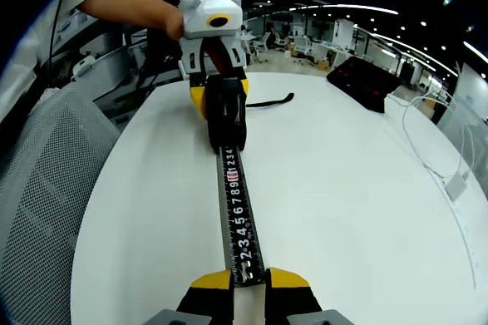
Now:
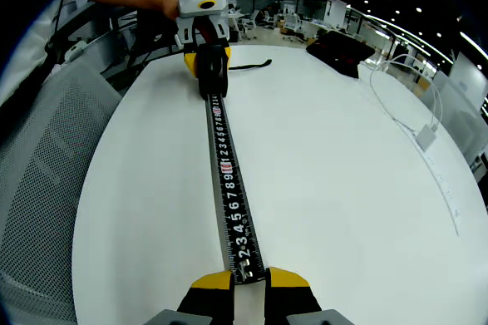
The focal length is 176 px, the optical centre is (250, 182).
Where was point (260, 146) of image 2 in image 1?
[290, 232]
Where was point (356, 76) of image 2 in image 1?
[382, 111]
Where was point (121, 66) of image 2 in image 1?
[130, 87]
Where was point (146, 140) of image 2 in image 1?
[143, 209]
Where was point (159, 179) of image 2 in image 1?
[161, 272]
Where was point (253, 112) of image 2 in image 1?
[279, 175]
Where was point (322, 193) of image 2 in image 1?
[359, 289]
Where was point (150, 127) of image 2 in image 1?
[149, 188]
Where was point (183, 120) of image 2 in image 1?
[189, 182]
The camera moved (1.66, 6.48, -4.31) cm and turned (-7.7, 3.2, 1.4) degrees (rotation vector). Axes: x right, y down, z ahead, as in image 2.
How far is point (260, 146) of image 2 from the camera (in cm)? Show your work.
Match in image 1: (290, 232)
Lens distortion: small
Corrected for the turn = (290, 232) rotated by (7.7, -3.2, -1.4) degrees = (280, 206)
Disparity in y = 206 - 146 = 60 px
Pixels from centre = 206 - 182 = 24 px
Depth = (focal length * move down - pixels from centre * move ahead) / disparity = (176 * 6.48 - 24 * (-4.31)) / 60 = (1140.48 - (-103.44)) / 60 = 1243.92 / 60 = 20.7 cm
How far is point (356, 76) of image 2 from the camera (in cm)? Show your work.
Match in image 1: (382, 111)
Lens distortion: too large to triangulate
Depth by eye: about 37.5 cm
